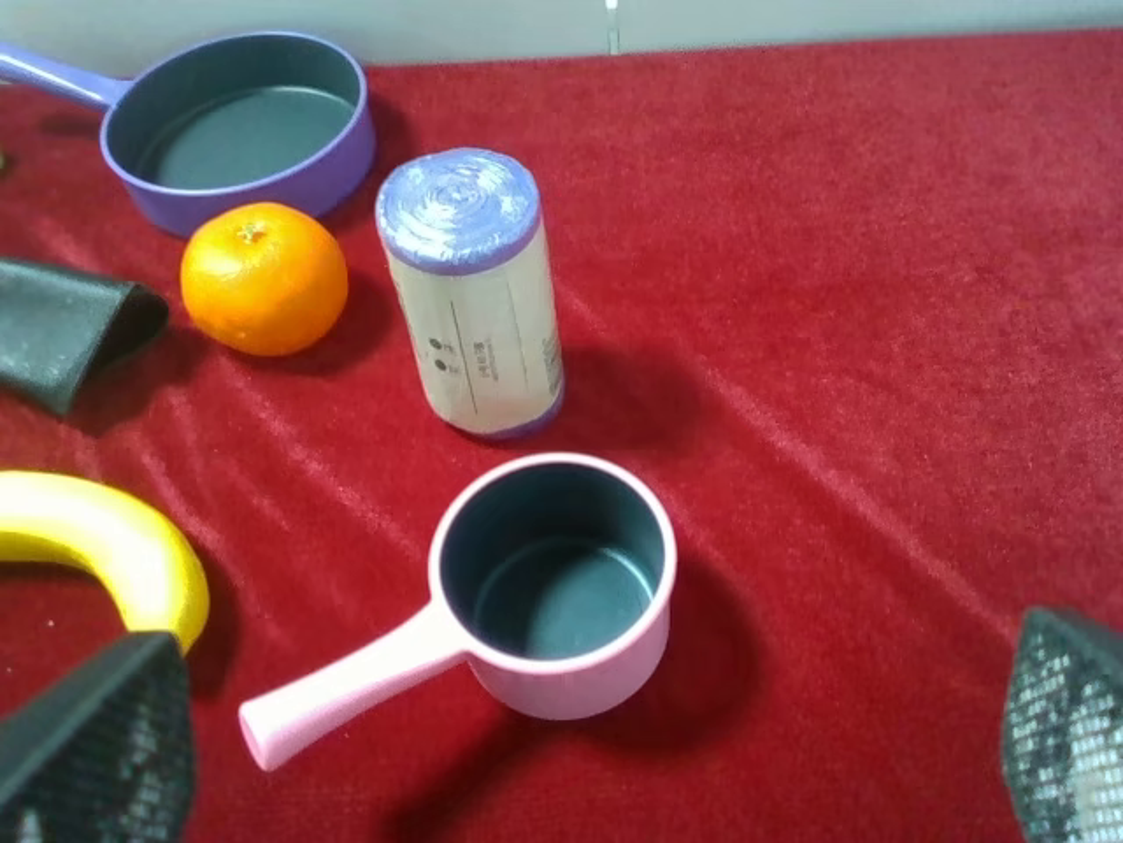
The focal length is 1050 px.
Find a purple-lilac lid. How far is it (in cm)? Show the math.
Location: (458, 211)
Opposite edges: (376, 211), (539, 211)
Apparent span = 539 - 376 = 163 px
Physical span ≈ 6.2 cm
Depth = focal length · physical span / apparent span = 1050 · 6.2 / 163 = 39.9 cm
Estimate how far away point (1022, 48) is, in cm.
61.0
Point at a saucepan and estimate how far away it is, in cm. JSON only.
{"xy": [248, 118], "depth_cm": 62.5}
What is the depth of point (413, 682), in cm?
35.1
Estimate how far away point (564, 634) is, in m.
0.406
